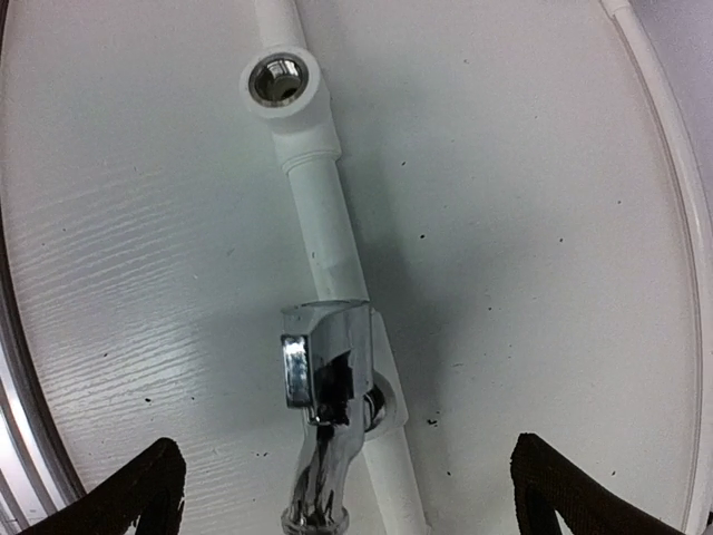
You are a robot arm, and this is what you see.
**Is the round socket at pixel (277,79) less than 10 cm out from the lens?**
no

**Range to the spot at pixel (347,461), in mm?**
I'd estimate 111 mm.

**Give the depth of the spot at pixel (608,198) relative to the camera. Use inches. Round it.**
About 11 in from the camera.

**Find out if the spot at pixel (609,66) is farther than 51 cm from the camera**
no

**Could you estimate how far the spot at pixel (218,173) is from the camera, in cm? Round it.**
It's roughly 20 cm from the lens.

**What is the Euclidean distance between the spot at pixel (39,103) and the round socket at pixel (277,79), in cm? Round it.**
Roughly 16 cm in a straight line.

